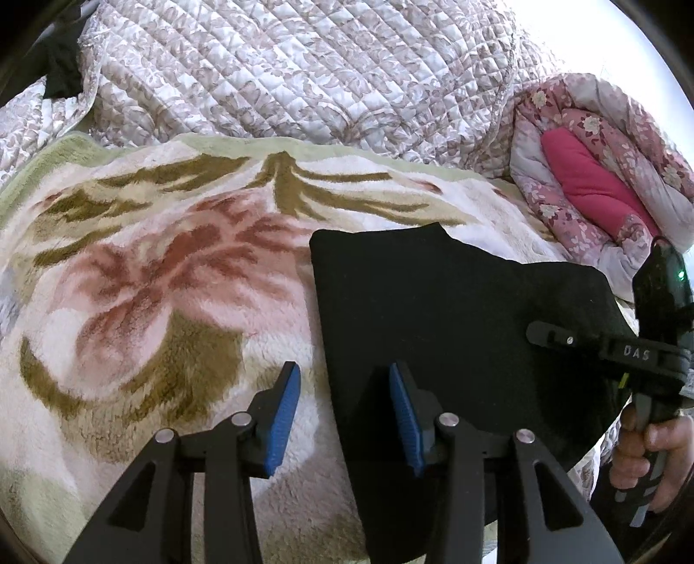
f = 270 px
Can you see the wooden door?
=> No
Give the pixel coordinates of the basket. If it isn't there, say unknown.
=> unknown
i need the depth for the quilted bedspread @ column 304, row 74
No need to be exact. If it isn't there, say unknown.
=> Roughly 12 inches
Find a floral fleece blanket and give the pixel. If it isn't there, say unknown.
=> column 143, row 278
